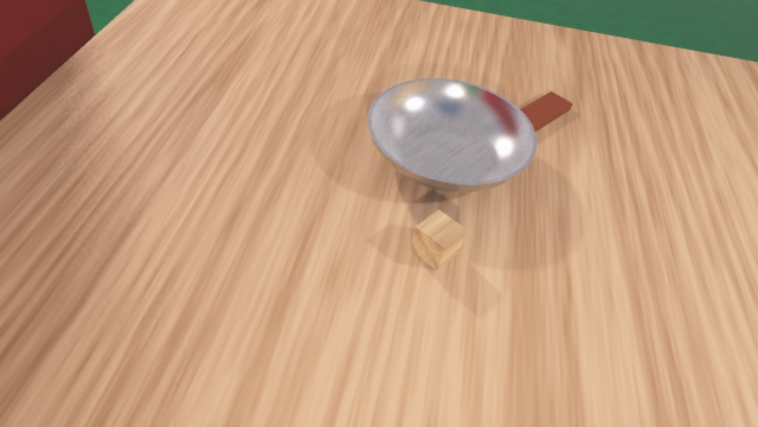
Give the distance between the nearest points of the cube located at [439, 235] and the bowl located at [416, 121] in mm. 21
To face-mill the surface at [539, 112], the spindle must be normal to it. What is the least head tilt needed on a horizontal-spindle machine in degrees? 90
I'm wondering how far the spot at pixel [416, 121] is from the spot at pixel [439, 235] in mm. 147
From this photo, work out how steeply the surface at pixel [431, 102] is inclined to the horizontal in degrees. 47
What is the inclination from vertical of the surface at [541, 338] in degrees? 90
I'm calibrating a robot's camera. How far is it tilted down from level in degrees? 46
